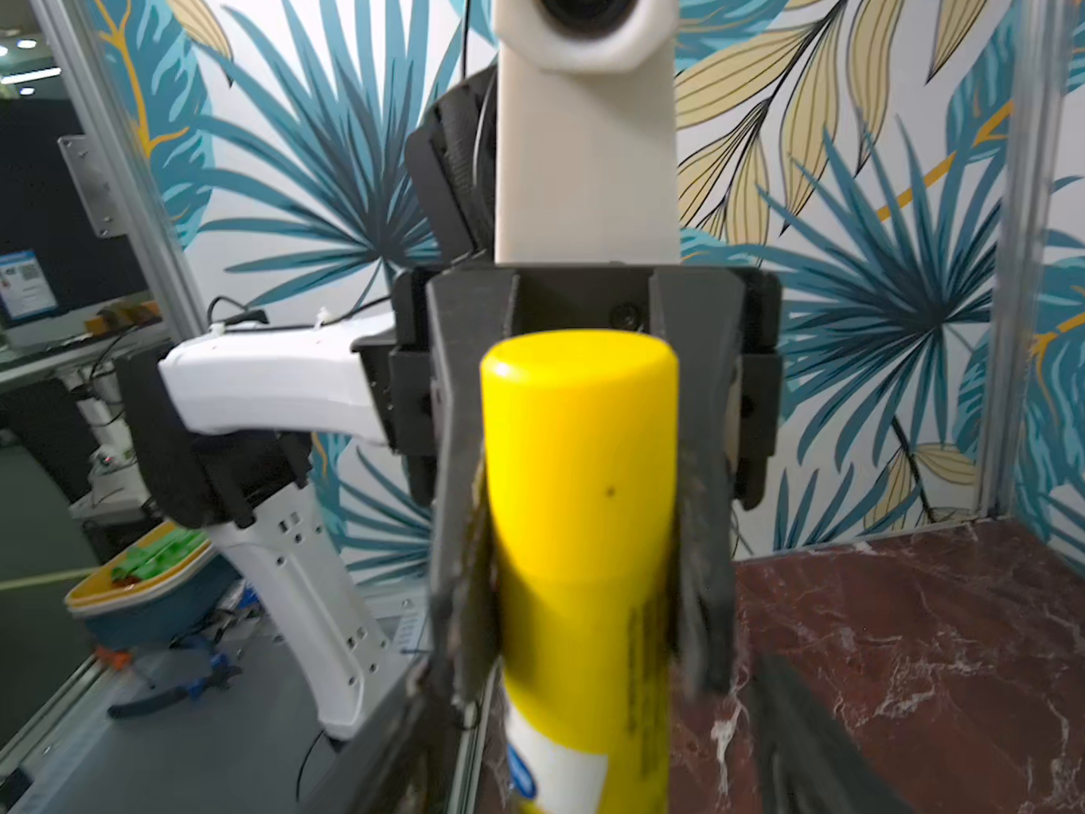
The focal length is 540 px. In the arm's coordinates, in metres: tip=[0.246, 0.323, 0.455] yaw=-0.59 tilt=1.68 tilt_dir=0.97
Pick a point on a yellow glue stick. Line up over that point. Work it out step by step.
Yellow glue stick: pixel (579, 393)
Where the gripper would land: below the picture
Gap right in the picture ≈ 0.004 m
Gap up in the picture ≈ -0.017 m (measured parallel to the ground, though from here the point appears above the landing spot)
Picture right, in the arm's axes = (cos(yaw), sin(yaw)) = (cos(-0.59), sin(-0.59)) = (0.831, -0.556)
Picture up, in the arm's axes = (-sin(yaw), cos(yaw)) = (0.556, 0.831)
Move = gap right × picture right + gap up × picture up = 0.004 × (0.831, -0.556) + (-0.017) × (0.556, 0.831) = (-0.006, -0.016) m
Goal = tip + move = (0.246, 0.323) + (-0.006, -0.016) = (0.240, 0.307) m
Length of the move = √((-0.006)² + (-0.016)²) = 0.017 m
Lined up before moving (within 0.02 m)? 0.017 < 0.02, so yes
